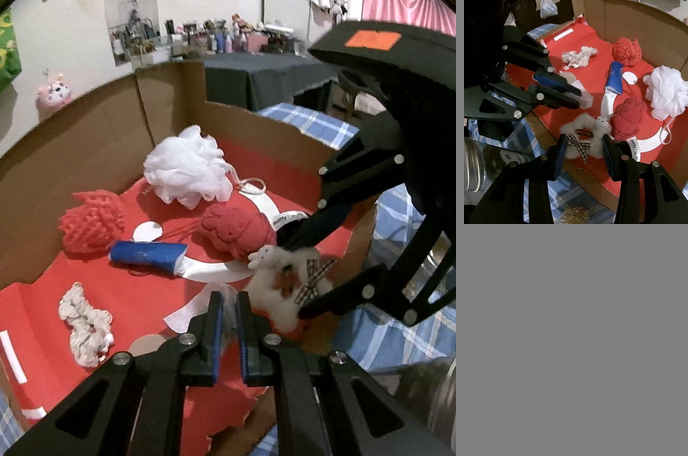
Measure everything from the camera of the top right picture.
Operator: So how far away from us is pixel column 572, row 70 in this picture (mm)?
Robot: That's 216 mm.
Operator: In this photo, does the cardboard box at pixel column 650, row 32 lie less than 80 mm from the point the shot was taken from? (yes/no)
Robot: no
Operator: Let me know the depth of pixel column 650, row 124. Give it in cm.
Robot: The camera is 14.5 cm from pixel column 650, row 124.
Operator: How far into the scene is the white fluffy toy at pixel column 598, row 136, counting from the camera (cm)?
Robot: The depth is 11.6 cm.
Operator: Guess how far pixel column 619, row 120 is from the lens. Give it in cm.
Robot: 13.1 cm, roughly.
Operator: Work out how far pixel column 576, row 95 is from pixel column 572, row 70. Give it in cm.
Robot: Somewhere around 11.1 cm.
